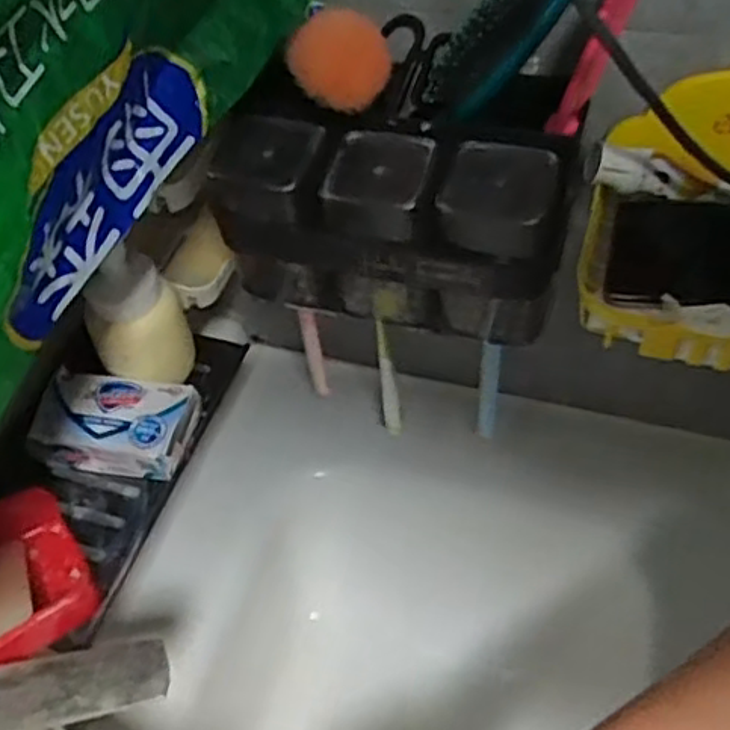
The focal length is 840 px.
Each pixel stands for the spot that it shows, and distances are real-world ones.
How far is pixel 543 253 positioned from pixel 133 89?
242 mm

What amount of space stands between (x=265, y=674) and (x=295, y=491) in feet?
0.499

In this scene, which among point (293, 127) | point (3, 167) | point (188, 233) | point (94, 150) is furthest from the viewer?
point (188, 233)

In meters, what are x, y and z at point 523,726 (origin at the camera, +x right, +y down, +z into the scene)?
(0.132, 0.300, 0.725)

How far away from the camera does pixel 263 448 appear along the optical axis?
0.746m

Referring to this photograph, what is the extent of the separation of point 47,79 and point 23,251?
0.070 metres

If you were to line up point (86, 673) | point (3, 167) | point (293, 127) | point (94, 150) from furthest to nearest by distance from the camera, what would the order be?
point (293, 127), point (86, 673), point (94, 150), point (3, 167)

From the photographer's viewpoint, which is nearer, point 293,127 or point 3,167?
point 3,167

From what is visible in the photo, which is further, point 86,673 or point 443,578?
point 443,578

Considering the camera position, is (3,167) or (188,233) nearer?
(3,167)

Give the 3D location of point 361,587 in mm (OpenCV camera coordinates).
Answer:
(-3, 195, 756)

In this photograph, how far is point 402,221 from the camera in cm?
48.1

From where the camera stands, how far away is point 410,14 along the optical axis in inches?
20.81

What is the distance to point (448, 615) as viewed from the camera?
2.466 ft

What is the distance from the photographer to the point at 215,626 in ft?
2.380

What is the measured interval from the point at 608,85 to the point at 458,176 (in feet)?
0.421

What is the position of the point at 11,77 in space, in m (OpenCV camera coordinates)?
(-0.130, -0.105, 0.301)

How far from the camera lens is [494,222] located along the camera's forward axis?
472mm

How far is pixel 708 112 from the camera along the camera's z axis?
0.516 meters

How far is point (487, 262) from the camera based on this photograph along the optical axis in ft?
1.610

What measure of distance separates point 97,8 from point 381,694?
594 mm

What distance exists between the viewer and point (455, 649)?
747 millimetres

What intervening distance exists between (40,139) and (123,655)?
0.295m
